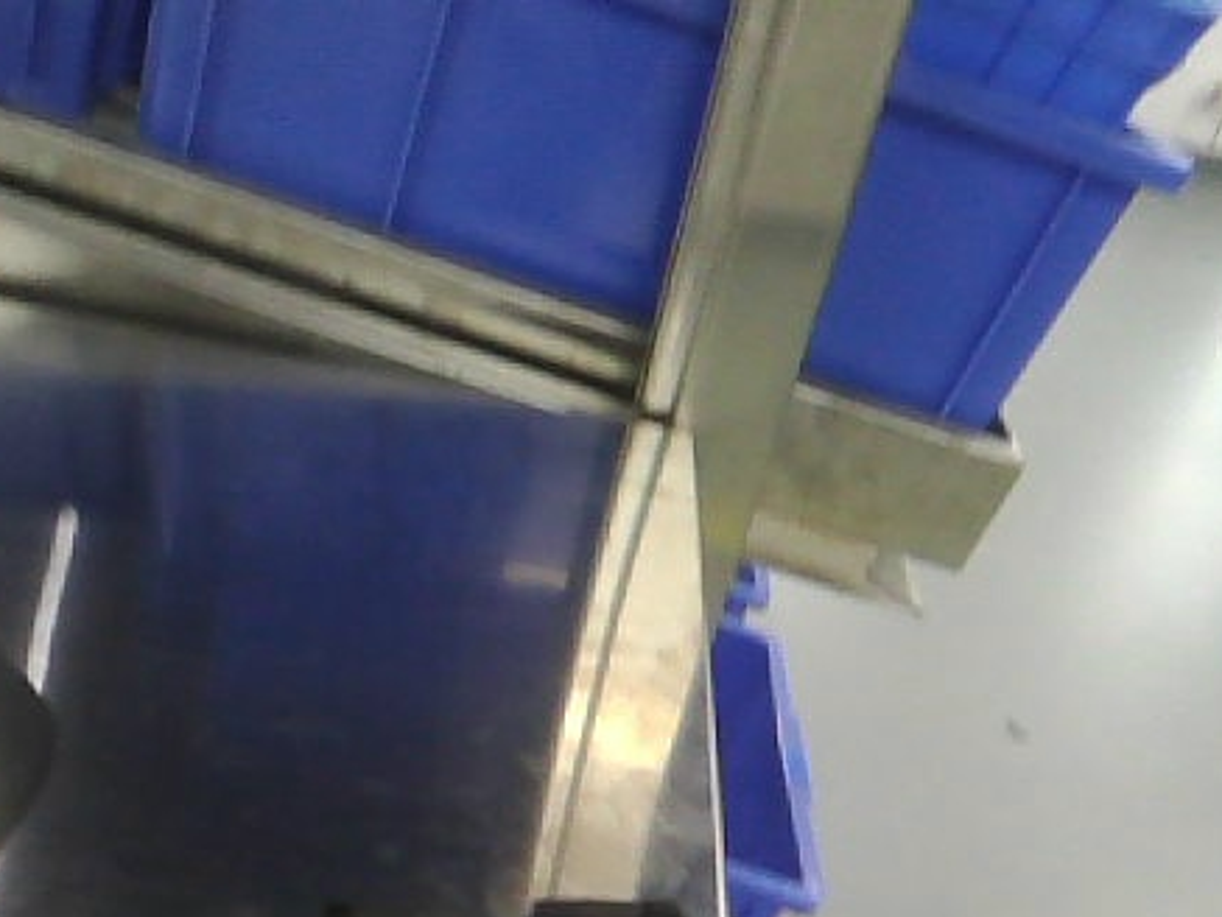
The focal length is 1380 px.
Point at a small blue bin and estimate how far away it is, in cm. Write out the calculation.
Position in the image: (991, 194)
Opposite edges: (949, 421), (1046, 109)
Span in pixels = sqrt((1046 - 949)^2 + (421 - 109)^2) = 327 px
True span: about 15.2 cm
Distance = focal length * true span / span in pixels = 1380 * 15.2 / 327 = 64.1 cm
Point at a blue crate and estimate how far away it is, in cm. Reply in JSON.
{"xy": [513, 138], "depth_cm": 61.3}
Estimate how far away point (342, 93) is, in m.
0.615
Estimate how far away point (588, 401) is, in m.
0.632
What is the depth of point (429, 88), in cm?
60.8
